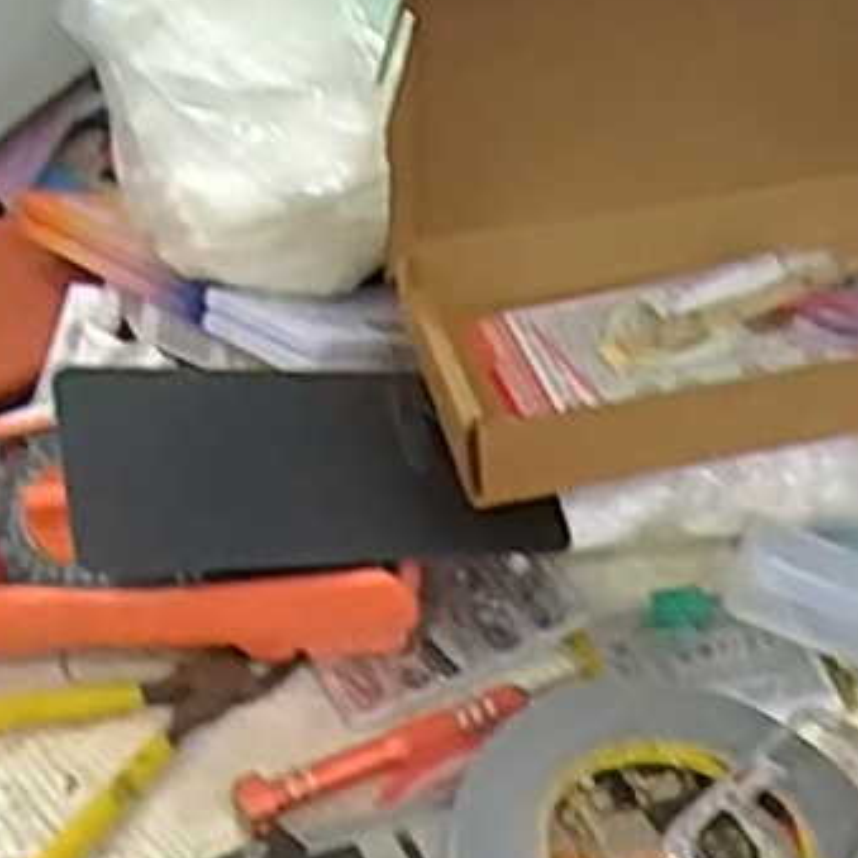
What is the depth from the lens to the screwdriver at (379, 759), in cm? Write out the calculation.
Opposite edges: (235, 811), (529, 697)
Actual span across the view ≈ 9.5 cm
Span in pixels = √((529 − 235)² + (811 − 697)²) = 315 px
Focal length ≈ 1550 px
Depth = focal length × actual span / span in pixels = 1550 × 9.5 / 315 = 46.7 cm
